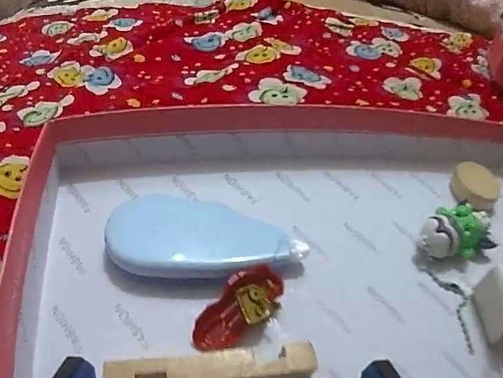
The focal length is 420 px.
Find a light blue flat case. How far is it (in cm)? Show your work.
Pixel: (189, 244)
Edge pixels: (104, 230), (308, 252)
Span in the image = sqrt((308 - 104)^2 + (252 - 230)^2) = 205 px
True span ≈ 8.6 cm
Distance from the camera = focal length * true span / span in the image = 420 * 8.6 / 205 = 17.6 cm
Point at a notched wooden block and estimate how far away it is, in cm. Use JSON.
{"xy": [209, 375], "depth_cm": 14.1}
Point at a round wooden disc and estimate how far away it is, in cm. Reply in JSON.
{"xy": [475, 185], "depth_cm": 20.7}
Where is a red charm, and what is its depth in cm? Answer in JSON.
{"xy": [240, 310], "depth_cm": 15.4}
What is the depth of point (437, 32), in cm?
45.4
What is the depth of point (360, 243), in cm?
19.1
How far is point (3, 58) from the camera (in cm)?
33.1
